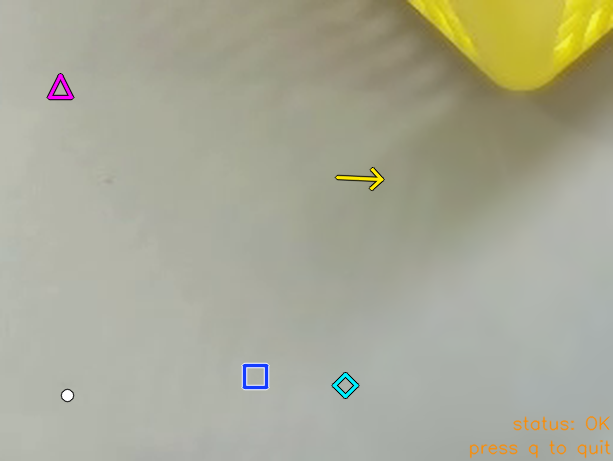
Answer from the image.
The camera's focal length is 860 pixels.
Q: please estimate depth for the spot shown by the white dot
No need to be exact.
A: Close to 27 cm.
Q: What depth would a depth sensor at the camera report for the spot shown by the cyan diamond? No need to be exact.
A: The spot shown by the cyan diamond sits about 25 cm away.
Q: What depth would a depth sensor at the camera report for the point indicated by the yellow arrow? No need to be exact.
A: 26 cm.
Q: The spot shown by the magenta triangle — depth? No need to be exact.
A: Roughly 30 cm from the viewpoint.
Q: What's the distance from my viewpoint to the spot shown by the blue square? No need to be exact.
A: The depth is 26 cm.
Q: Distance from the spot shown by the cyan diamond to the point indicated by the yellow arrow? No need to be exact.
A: It comes to 6 cm.
